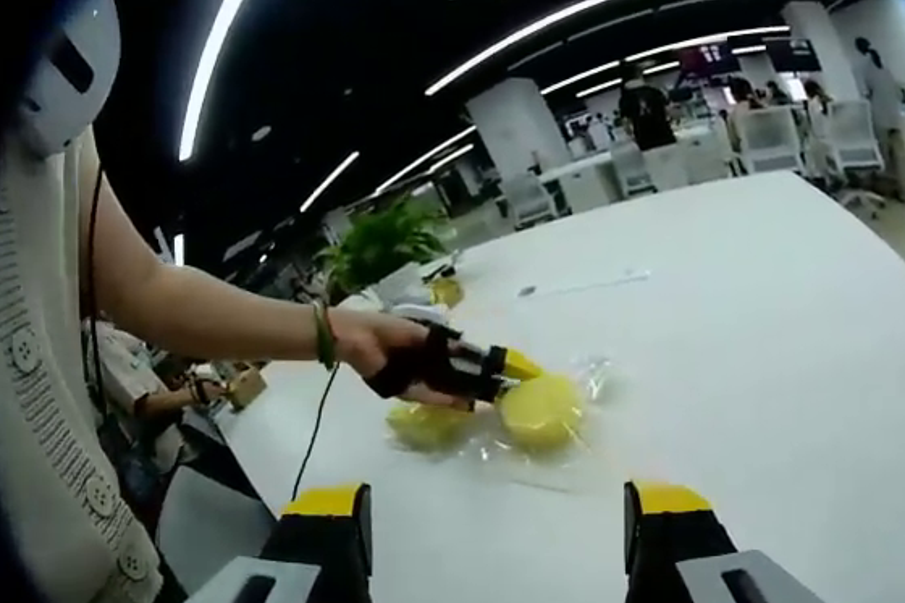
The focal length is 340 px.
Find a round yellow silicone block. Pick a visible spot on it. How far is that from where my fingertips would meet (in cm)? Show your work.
Where the fingertips would meet: pixel (525, 477), depth ≈ 12.8 cm
Round yellow silicone block: pixel (538, 411), depth ≈ 30.9 cm
Forward = object depth - fingertip depth = 30.9 - 12.8 = 18.1 cm
Right of the fingertips ≈ 2.7 cm
Down from the fingertips ≈ 1.3 cm
Total distance = sqrt(forward^2 + right^2 + down^2) = sqrt(18.1^2 + 2.7^2 + 1.3^2) = 18.3 cm
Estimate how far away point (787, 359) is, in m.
0.241
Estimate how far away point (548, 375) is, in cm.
34.7
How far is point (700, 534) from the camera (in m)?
0.067
